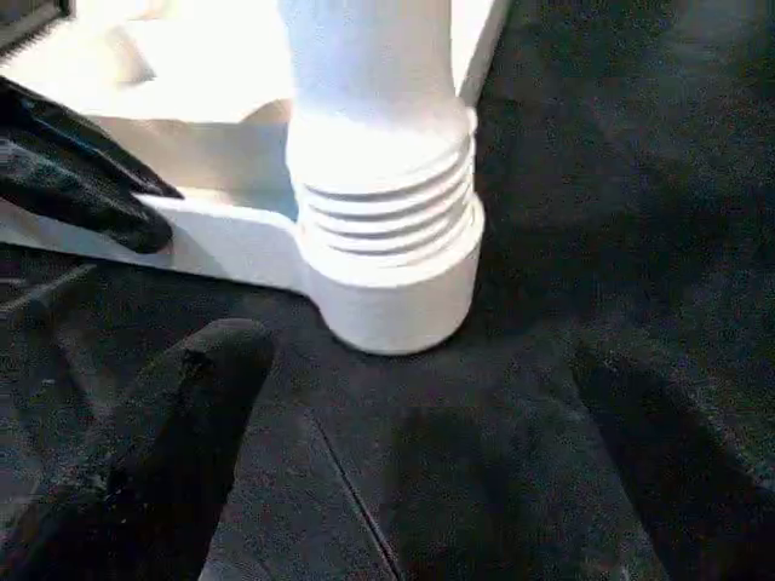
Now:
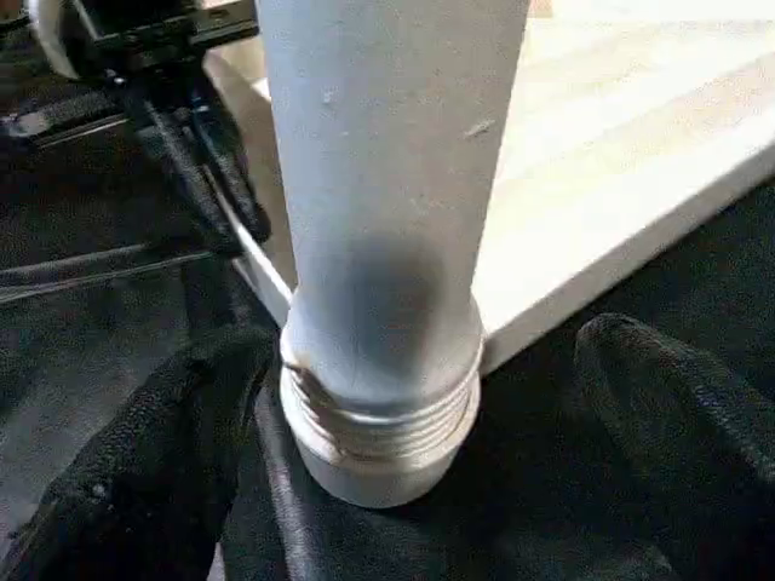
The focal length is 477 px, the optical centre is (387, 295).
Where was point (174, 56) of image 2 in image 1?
out of view
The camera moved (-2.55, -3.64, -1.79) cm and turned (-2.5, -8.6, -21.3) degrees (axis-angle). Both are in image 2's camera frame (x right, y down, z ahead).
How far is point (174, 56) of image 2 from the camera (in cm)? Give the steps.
In image 1: out of view, so can't triangulate
Estimated depth ~ 18.4 cm
